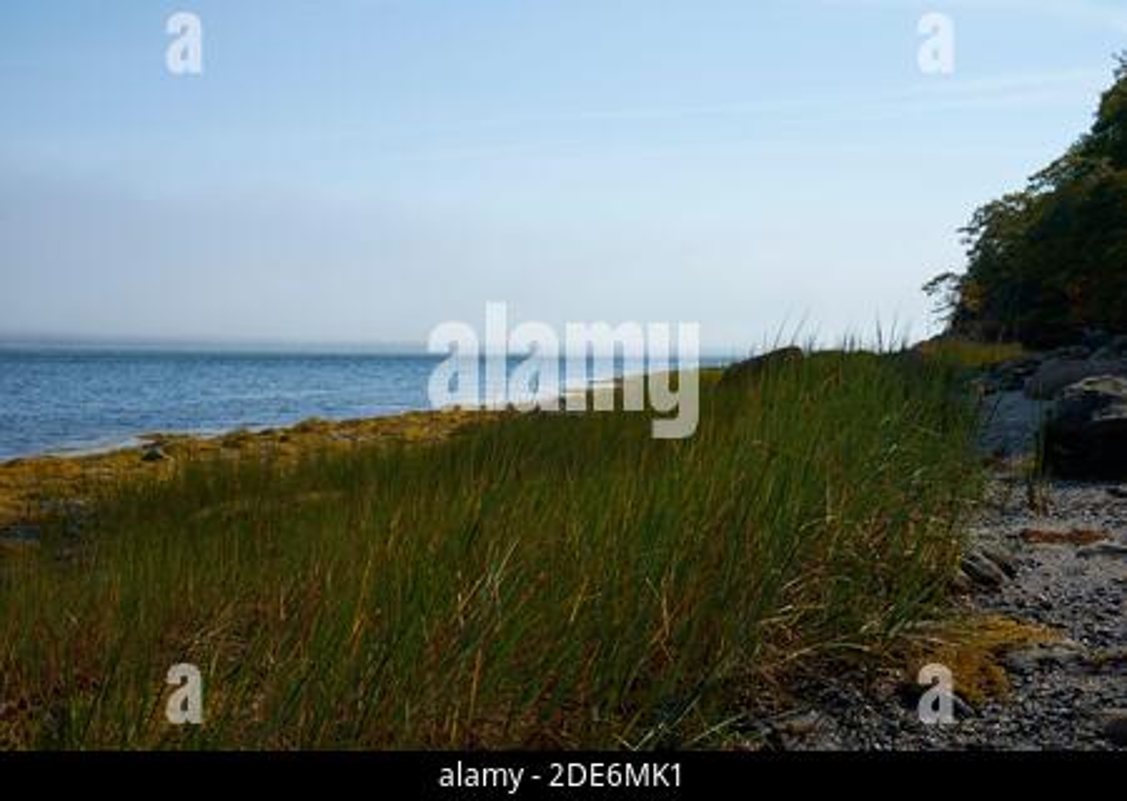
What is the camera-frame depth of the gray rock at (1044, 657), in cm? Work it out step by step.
Edge pixels: (1005, 664), (1083, 649)
Real size parallel to the image plane: about 32.8 cm
Size in pixels = sqrt((1083 - 1005)^2 + (664 - 649)^2) = 79 px
Focal length: about 1130 px
Depth = focal length * real size / size in pixels = 1130 * 32.8 / 79 = 469.2 cm
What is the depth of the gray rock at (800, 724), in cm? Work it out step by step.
Edge pixels: (774, 729), (821, 718)
Real size parallel to the image plane: about 17.0 cm
Size in pixels = sqrt((821 - 774)^2 + (729 - 718)^2) = 48 px
Depth = focal length * real size / size in pixels = 1130 * 17.0 / 48 = 400.2 cm
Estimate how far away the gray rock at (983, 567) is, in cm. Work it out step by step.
Edge pixels: (962, 556), (1002, 585)
Real size parallel to the image plane: about 25.5 cm
Size in pixels = sqrt((1002 - 962)^2 + (585 - 556)^2) = 49 px
Depth = focal length * real size / size in pixels = 1130 * 25.5 / 49 = 588.1 cm
